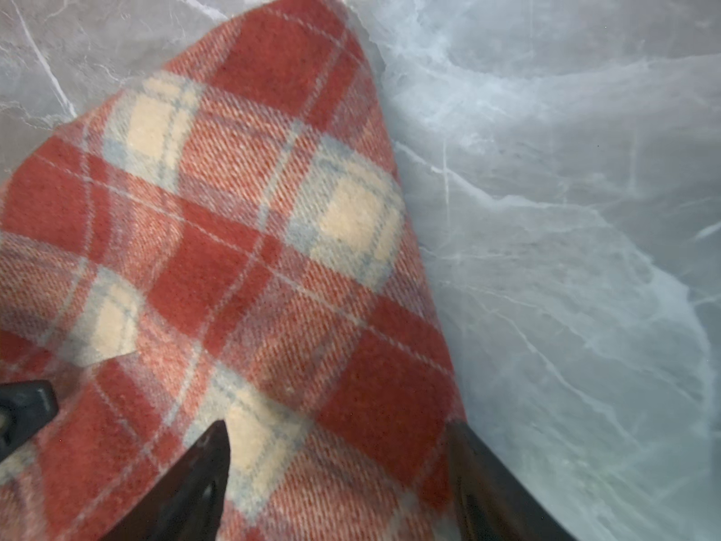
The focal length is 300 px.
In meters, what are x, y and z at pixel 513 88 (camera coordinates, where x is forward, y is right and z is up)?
(0.139, 0.068, 0.076)

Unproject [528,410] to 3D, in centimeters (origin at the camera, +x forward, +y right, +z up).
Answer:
(12.3, 6.4, -5.0)

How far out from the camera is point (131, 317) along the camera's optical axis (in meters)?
0.131

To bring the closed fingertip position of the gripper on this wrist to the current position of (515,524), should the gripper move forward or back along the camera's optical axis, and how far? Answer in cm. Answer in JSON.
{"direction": "back", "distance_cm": 3.3}

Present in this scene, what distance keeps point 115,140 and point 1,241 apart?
0.082 m

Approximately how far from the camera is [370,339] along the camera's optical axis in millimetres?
106

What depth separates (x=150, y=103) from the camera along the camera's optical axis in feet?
0.387

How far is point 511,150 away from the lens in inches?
5.36

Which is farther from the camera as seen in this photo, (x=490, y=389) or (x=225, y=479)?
(x=490, y=389)

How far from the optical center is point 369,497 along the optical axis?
0.102 m

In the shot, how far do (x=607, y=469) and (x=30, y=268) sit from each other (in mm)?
261

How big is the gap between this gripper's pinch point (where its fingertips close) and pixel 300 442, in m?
0.020

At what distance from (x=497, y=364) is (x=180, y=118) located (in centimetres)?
15.9

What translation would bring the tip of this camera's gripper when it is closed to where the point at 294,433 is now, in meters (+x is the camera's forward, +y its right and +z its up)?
(0.012, -0.015, -0.006)

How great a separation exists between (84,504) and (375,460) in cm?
11.5

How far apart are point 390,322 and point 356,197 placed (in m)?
0.044

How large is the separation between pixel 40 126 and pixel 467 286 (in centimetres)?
33.2

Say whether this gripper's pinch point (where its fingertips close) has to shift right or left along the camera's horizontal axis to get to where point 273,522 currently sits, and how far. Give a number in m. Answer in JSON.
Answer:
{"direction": "left", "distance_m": 0.023}

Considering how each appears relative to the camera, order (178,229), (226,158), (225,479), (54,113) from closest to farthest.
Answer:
(225,479) → (226,158) → (178,229) → (54,113)

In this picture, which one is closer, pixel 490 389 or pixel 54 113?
pixel 490 389

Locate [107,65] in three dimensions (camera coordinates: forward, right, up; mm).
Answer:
(208, -189, 144)

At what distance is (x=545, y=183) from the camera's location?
0.132 metres

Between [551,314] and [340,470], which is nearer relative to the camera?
[340,470]

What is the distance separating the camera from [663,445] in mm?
113

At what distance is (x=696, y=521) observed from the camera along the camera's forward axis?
0.110m

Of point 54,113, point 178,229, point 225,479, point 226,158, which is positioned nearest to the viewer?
point 225,479

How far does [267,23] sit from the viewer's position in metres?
0.121
